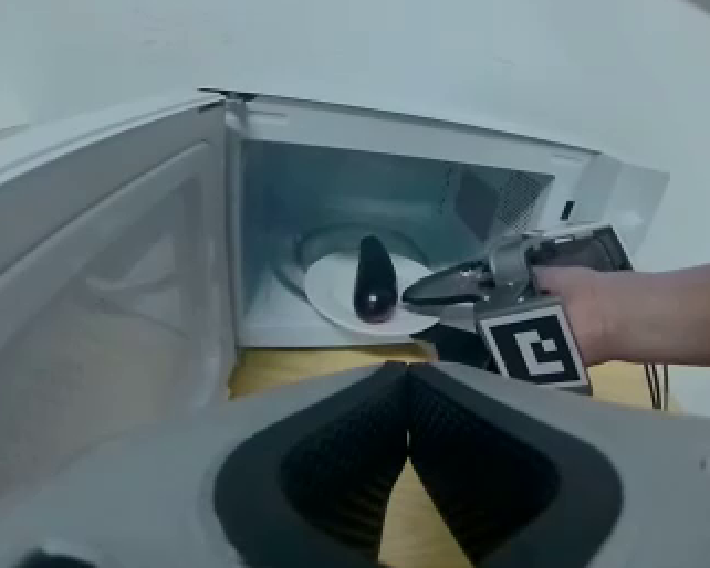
[request] Which of these two is further from the camera: the spot at (379, 337), the spot at (182, 290)? Tell me briefly.
[reply] The spot at (379, 337), I'd say.
[request] What is the Euclidean distance between the spot at (348, 235) and the spot at (461, 306)? Answer in a sentence.
[reply] The distance is about 24.8 centimeters.
[request] Does the camera see the spot at (461, 306) from a shorter distance than the spot at (144, 204)?
[reply] no
[request] how far is the spot at (144, 204) from the spot at (660, 186) in real life
Answer in a sentence.
[reply] The distance is about 43.3 centimeters.
[request] nearer the camera? the spot at (416, 268) or the spot at (660, 186)
Answer in a sentence.
[reply] Pretty sure it's the spot at (660, 186).
[request] Judging from the image, how far is the spot at (379, 337) from the spot at (416, 268)? Tell me briefly.
[reply] About 11.7 centimeters.
